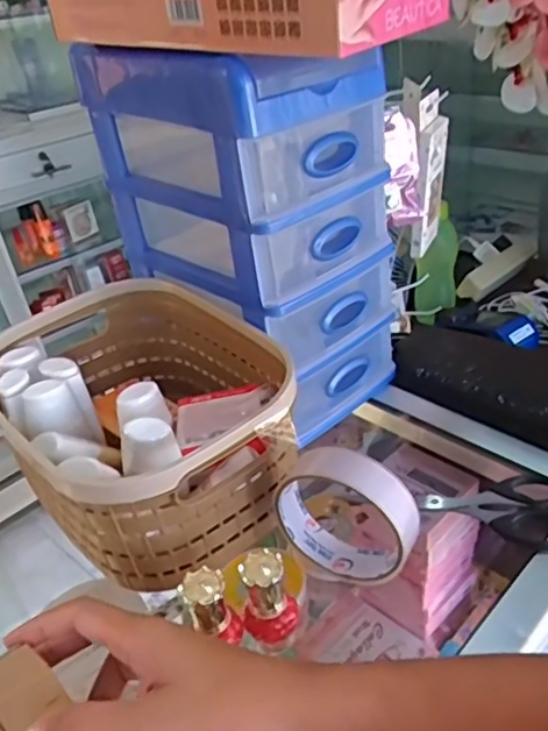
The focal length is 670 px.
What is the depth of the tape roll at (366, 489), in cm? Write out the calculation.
Edge pixels: (277, 515), (420, 515)
True size ≈ 8.4 cm
Size in pixels = 420 - 277 = 143 px
Distance from the camera = focal length * true size / size in pixels = 670 * 8.4 / 143 = 39.4 cm
